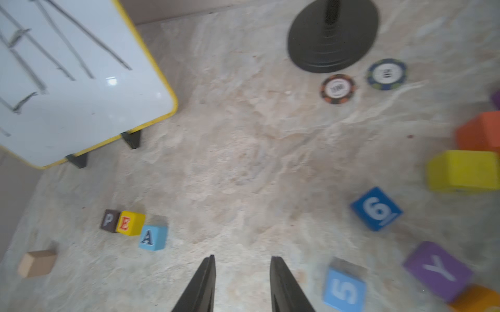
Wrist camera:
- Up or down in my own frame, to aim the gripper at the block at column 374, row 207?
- For pointing at the block at column 374, row 207, the required vertical shift in the tool frame is down.
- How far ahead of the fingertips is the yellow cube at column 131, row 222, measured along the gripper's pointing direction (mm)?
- I'd say 137 mm.
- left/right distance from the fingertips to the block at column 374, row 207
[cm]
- 12.8 cm to the right.
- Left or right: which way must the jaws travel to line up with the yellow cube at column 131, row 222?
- Pretty sure it's left.
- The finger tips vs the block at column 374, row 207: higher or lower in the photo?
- In the photo, the finger tips appear lower than the block at column 374, row 207.
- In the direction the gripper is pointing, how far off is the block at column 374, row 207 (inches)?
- Looks like 2.9 in.
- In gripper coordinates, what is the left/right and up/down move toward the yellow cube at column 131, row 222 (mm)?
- Move 169 mm to the left and 102 mm down.
